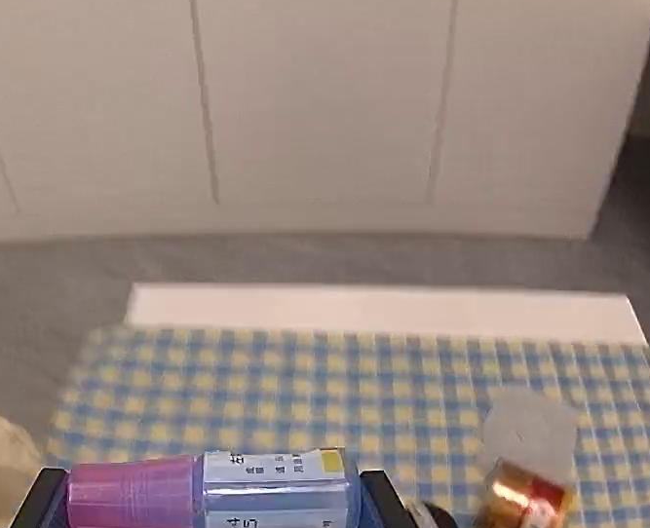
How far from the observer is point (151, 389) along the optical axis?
49.7 cm

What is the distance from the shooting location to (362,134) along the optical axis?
1178 millimetres

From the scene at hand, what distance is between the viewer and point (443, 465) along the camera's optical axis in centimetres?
46.2

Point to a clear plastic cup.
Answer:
[530,431]

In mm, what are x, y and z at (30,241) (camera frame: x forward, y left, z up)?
(1304, 691, 67)

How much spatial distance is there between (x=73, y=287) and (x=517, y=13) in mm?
1054

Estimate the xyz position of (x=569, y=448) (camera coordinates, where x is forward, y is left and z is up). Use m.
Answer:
(0.448, -0.206, -0.142)

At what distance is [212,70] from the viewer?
1062mm

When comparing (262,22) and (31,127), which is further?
(31,127)

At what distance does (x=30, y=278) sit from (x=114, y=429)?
2.940ft

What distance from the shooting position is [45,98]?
105.7 cm

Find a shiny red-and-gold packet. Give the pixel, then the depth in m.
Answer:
(525,509), 0.384 m

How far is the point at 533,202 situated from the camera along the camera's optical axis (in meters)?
1.32

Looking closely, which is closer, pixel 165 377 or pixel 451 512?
pixel 451 512

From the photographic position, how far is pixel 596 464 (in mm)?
466

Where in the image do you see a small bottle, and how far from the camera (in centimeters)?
(213,501), 10.1 centimeters

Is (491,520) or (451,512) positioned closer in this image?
(491,520)

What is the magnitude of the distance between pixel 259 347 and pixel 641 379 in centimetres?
38.2

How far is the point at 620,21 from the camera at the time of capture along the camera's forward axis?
101.1 centimetres

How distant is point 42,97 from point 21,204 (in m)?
0.29
